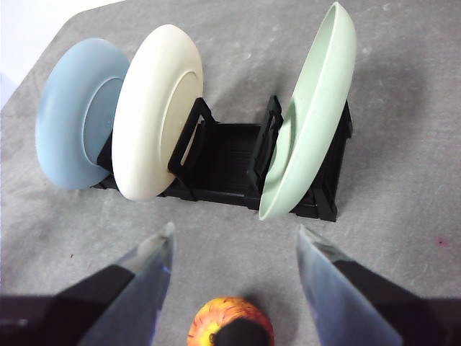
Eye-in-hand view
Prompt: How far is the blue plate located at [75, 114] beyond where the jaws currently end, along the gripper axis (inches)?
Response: 10.2 in

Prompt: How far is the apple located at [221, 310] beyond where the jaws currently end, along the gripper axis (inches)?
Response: 3.8 in

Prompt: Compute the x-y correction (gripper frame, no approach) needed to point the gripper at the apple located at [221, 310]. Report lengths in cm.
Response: left 1.2 cm, then down 13.3 cm

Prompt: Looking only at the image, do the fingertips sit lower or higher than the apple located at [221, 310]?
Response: higher

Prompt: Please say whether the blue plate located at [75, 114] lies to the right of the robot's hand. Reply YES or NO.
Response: NO

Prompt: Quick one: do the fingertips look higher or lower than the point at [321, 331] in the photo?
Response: higher

